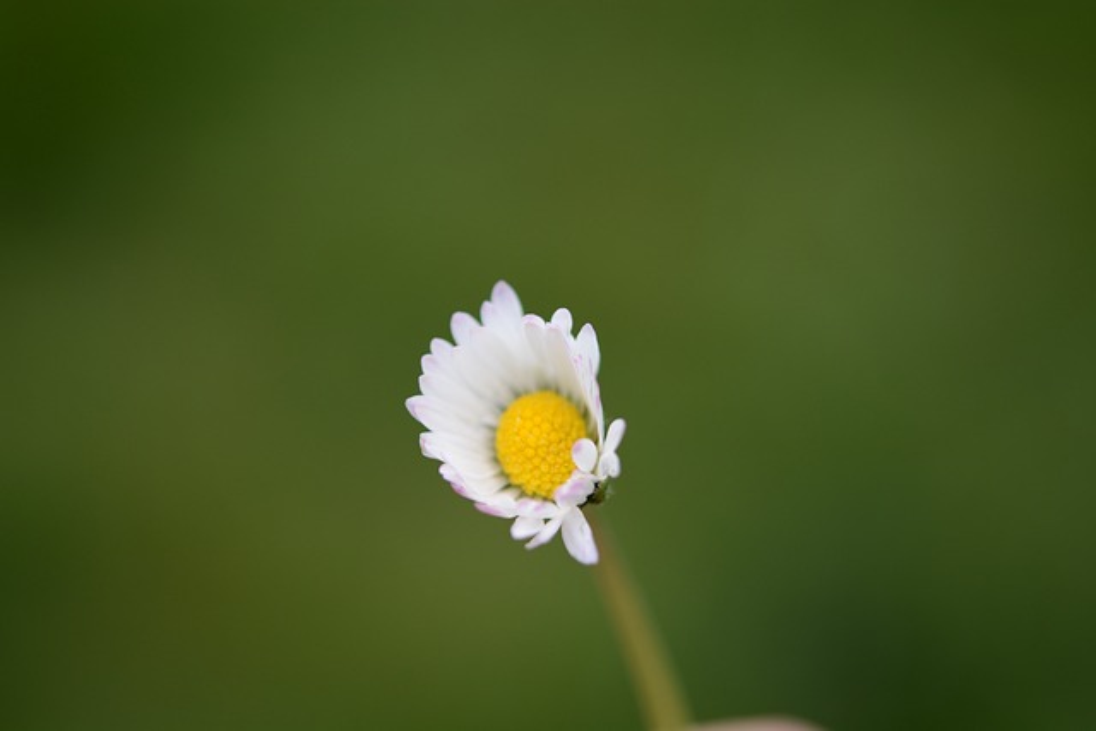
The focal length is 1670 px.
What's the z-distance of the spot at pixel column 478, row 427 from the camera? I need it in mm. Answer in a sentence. Looking through the camera, the spot at pixel column 478, row 427 is about 114 mm away.
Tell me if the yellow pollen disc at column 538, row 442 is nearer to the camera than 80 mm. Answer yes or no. no
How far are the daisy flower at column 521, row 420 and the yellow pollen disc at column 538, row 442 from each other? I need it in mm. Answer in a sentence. The daisy flower at column 521, row 420 and the yellow pollen disc at column 538, row 442 sit about 2 mm from each other.
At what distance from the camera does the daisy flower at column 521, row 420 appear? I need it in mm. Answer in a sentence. Relative to the camera, the daisy flower at column 521, row 420 sits at a depth of 111 mm.
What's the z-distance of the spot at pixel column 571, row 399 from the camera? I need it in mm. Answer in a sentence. The spot at pixel column 571, row 399 is at a depth of 112 mm.
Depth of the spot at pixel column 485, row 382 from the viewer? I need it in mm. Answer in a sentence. The depth of the spot at pixel column 485, row 382 is 113 mm.
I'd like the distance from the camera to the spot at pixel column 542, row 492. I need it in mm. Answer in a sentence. Seen from the camera, the spot at pixel column 542, row 492 lies at a depth of 109 mm.
